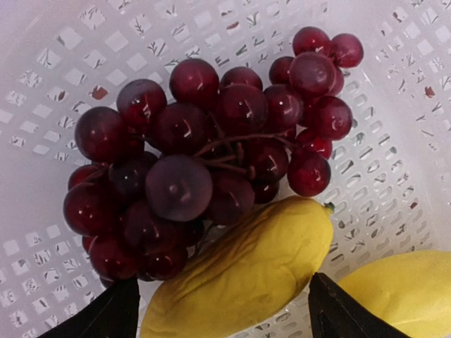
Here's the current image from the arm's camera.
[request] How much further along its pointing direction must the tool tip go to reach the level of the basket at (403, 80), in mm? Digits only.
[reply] 77
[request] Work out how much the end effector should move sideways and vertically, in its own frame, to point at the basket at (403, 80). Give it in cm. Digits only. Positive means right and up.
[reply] [+12.3, +8.6]
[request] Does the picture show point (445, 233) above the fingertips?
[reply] yes
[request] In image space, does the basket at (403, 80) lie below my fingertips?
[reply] no
